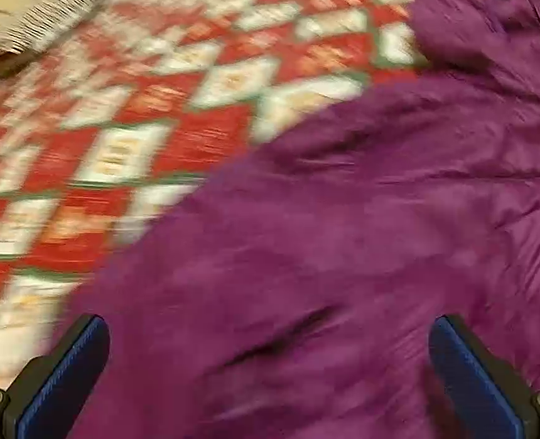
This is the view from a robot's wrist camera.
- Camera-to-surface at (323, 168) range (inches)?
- approximately 8.9 inches
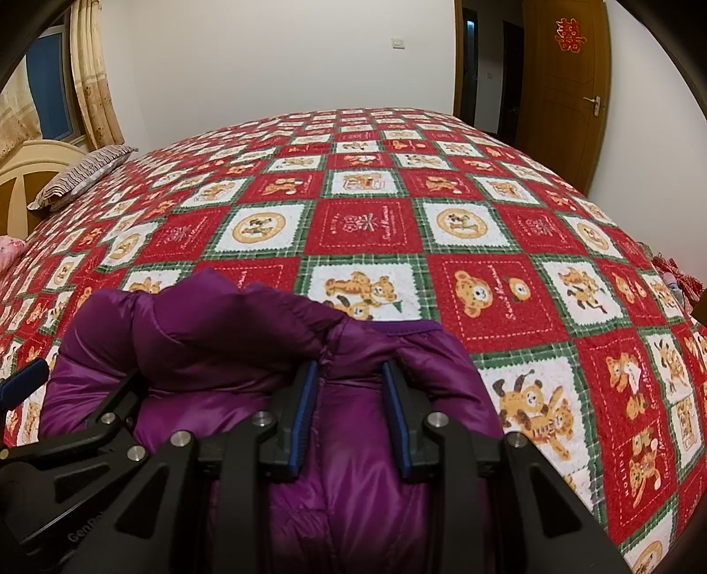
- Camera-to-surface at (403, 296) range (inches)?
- approximately 7.0 inches
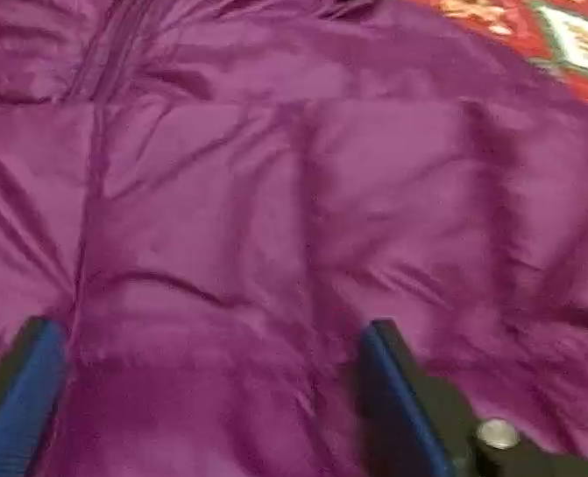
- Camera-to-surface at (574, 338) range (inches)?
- approximately 5.4 inches
